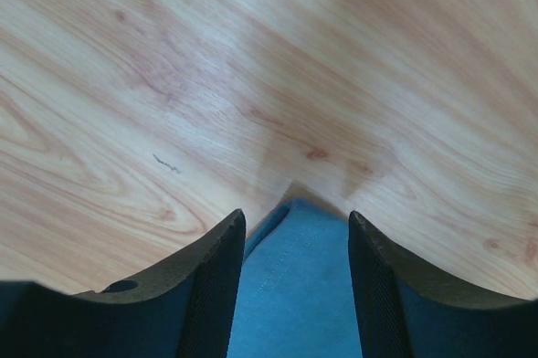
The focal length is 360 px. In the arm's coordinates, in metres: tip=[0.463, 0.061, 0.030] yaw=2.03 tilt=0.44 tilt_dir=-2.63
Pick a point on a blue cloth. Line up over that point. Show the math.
Blue cloth: pixel (295, 336)
Where the gripper would land: (296, 203)
Offset right in the picture: about -0.001 m
Offset up in the picture: about -0.089 m
Picture right, in the arm's axes = (cos(yaw), sin(yaw)) = (cos(2.03), sin(2.03)) = (-0.443, 0.896)
Picture up, in the arm's axes = (-sin(yaw), cos(yaw)) = (-0.896, -0.443)
Move = offset right * picture right + offset up * picture up = -0.001 * (-0.443, 0.896) + (-0.089) * (-0.896, -0.443) = (0.080, 0.039) m
Target = tip + move = (0.463, 0.061) + (0.080, 0.039) = (0.543, 0.100) m
Length of the move = sqrt(0.080^2 + 0.039^2) = 0.089 m
Lined up before moving (within 0.02 m)? 0.089 >= 0.02, so no
